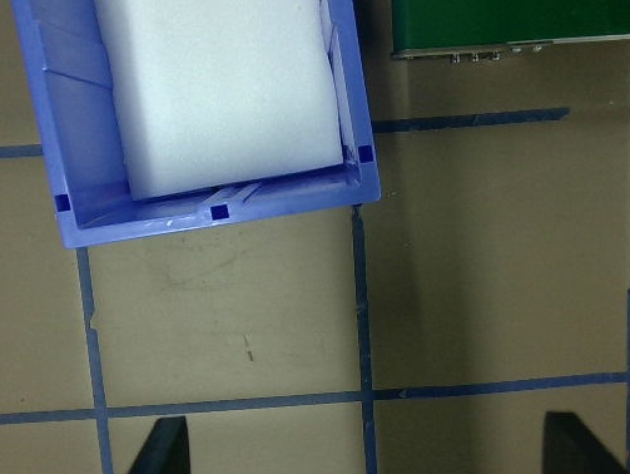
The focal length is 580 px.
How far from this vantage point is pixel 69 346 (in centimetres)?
52.0

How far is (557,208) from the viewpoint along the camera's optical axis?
49.3 centimetres

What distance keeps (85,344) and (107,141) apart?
0.20 m

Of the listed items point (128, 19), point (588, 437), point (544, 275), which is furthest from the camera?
point (544, 275)

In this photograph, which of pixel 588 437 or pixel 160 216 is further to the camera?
pixel 160 216

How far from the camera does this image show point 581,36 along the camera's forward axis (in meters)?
0.40

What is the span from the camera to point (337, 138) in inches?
17.69

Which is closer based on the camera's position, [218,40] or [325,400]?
[218,40]

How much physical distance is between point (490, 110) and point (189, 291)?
0.30m

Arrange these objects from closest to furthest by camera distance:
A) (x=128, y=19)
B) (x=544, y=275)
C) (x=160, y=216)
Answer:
(x=160, y=216)
(x=128, y=19)
(x=544, y=275)

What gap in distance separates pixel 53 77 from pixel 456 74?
305 millimetres

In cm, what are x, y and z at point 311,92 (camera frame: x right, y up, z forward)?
(-0.3, 11.1, 44.3)

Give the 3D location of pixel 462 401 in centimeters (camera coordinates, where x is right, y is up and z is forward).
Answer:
(13.3, -14.8, 52.5)

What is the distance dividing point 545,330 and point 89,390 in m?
0.41

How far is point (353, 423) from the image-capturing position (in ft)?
1.74

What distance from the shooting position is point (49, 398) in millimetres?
529

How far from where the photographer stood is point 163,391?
52.7 centimetres

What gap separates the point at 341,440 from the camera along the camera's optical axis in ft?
1.75

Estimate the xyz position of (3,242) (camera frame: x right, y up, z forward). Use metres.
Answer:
(-0.270, -0.005, 0.504)

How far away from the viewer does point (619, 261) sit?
0.50 m

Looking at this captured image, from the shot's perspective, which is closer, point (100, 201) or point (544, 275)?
point (100, 201)

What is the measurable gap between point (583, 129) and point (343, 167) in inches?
8.11

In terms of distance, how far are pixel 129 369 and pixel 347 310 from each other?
0.20 meters
